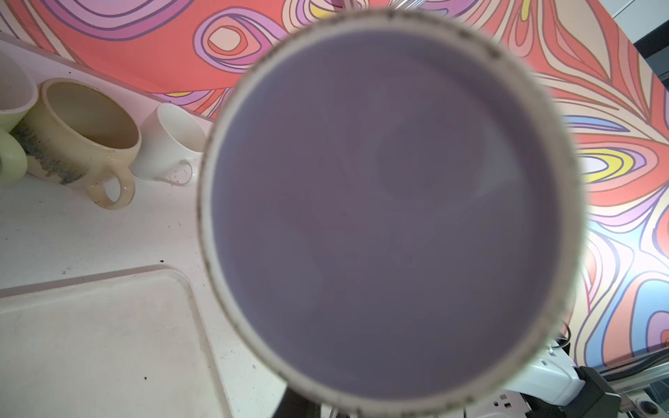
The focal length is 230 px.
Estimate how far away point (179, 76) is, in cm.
51.0
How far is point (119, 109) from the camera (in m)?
0.291
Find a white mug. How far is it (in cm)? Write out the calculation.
Pixel: (177, 148)
Edges: (161, 180), (178, 106)
Size in pixels = √((178 − 161)² + (180 − 106)²) = 76 px
Actual size ≈ 11.2 cm
Depth = focal length × actual size / size in pixels = 230 × 11.2 / 76 = 33.9 cm
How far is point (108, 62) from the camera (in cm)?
41.5
